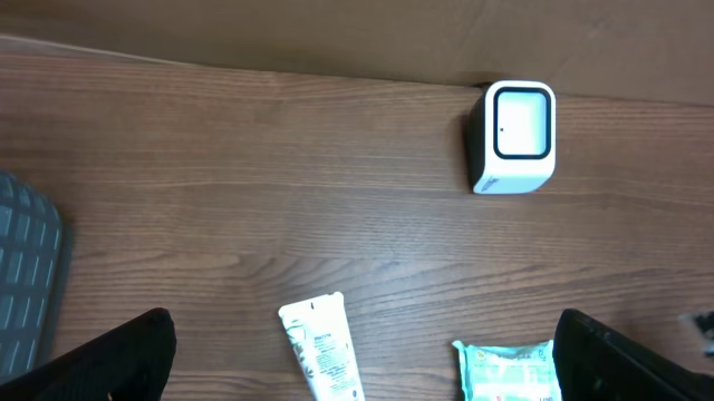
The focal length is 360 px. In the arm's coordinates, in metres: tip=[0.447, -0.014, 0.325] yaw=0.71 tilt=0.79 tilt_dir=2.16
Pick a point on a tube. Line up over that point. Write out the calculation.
Tube: pixel (314, 318)
Spot straight below the gripper: (321, 325)
Offset right in the picture ≈ -0.008 m
Offset up in the picture ≈ 0.007 m
Picture right, in the arm's axes = (cos(yaw), sin(yaw)) = (cos(0.71), sin(0.71)) = (0.758, 0.652)
Picture up, in the arm's axes = (-sin(yaw), cos(yaw)) = (-0.652, 0.758)
Move = offset right × picture right + offset up × picture up = -0.008 × (0.758, 0.652) + 0.007 × (-0.652, 0.758) = (-0.011, 0.000) m
New position = tip + move = (0.447, -0.014) + (-0.011, 0.000) = (0.436, -0.014) m
Length of the move = √((-0.011)² + 0.000²) = 0.011 m
Already lined up (within 0.02 m)? 0.011 < 0.02, so yes
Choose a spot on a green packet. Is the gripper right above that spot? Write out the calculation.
Green packet: pixel (507, 372)
Spot straight below the gripper: (321, 325)
Offset right in the picture ≈ 0.211 m
Offset up in the picture ≈ -0.049 m
Picture right, in the arm's axes = (cos(yaw), sin(yaw)) = (cos(0.71), sin(0.71)) = (0.758, 0.652)
Picture up, in the arm's axes = (-sin(yaw), cos(yaw)) = (-0.652, 0.758)
Move = offset right × picture right + offset up × picture up = 0.211 × (0.758, 0.652) + (-0.049) × (-0.652, 0.758) = (0.192, 0.100) m
New position = tip + move = (0.447, -0.014) + (0.192, 0.100) = (0.639, 0.086) m
Length of the move = √(0.192² + 0.100²) = 0.216 m
Lined up (within 0.02 m)? 0.216 ≥ 0.02, so no
